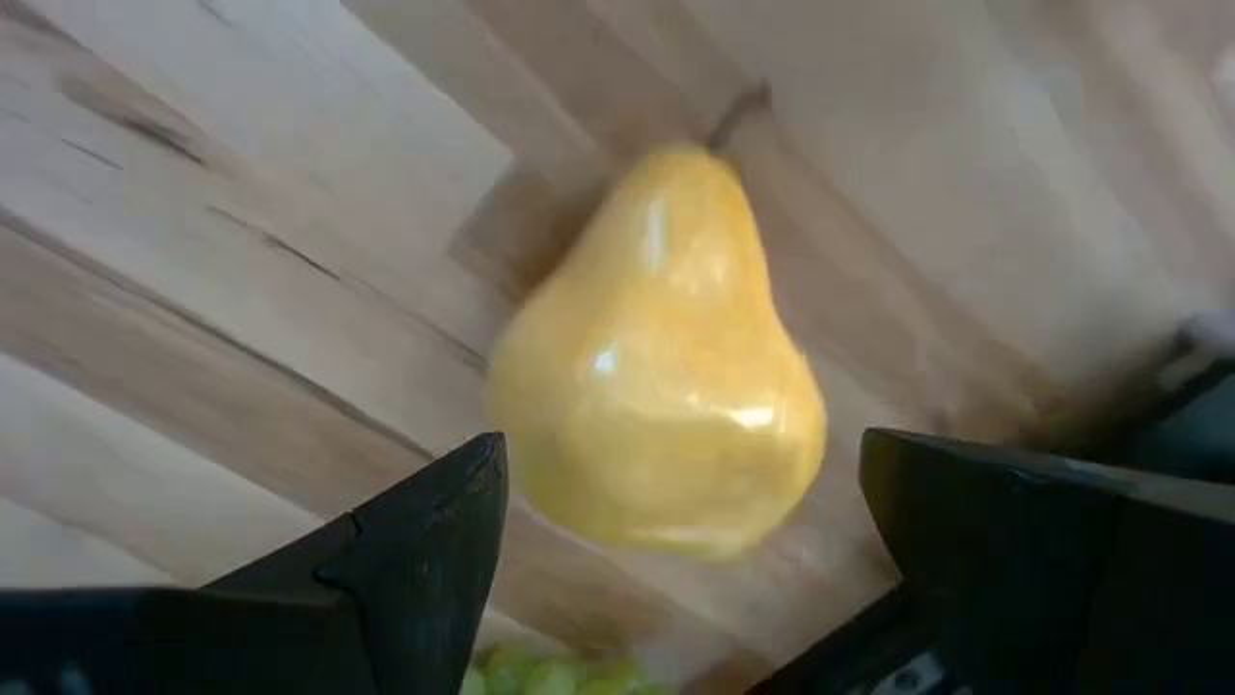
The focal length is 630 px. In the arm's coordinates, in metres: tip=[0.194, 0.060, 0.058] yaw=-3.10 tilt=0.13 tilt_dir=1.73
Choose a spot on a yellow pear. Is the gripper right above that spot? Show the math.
Yellow pear: pixel (653, 402)
Where the gripper would land: (687, 445)
Error right in the image: about -0.007 m
Error up in the image: about 0.008 m
Image right, in the arm's axes = (cos(yaw), sin(yaw)) = (cos(-3.10), sin(-3.10)) = (-0.999, -0.042)
Image up, in the arm's axes = (-sin(yaw), cos(yaw)) = (0.042, -0.999)
Move = error right * image right + error up * image up = -0.007 * (-0.999, -0.042) + 0.008 * (0.042, -0.999) = (0.007, -0.008) m
Goal = tip + move = (0.194, 0.060) + (0.007, -0.008) = (0.201, 0.052) m
Distance to move = sqrt(0.007^2 + (-0.008)^2) = 0.011 m
Lined up (within 0.02 m)? 0.011 < 0.02, so yes
